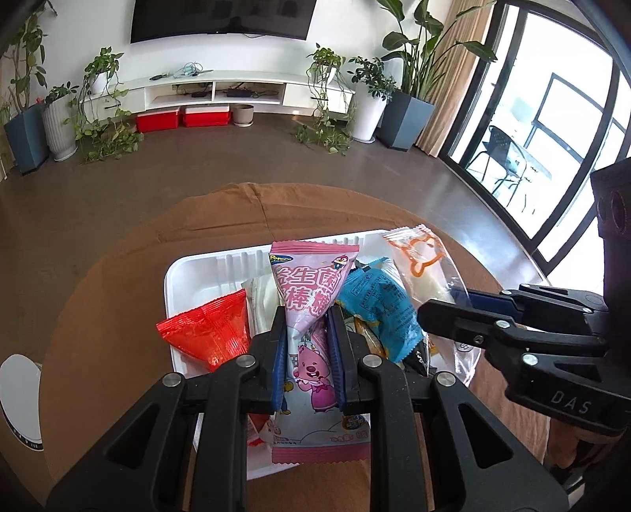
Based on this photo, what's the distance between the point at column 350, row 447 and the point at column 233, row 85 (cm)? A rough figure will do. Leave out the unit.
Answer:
234
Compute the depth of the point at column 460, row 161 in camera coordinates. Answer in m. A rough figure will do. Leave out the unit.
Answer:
2.41
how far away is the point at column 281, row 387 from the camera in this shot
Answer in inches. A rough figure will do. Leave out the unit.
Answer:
3
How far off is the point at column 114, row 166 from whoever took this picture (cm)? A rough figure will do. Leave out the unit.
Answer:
118
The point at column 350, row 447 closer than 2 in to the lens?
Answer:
No
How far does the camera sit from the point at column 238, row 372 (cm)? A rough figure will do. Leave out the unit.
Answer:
7
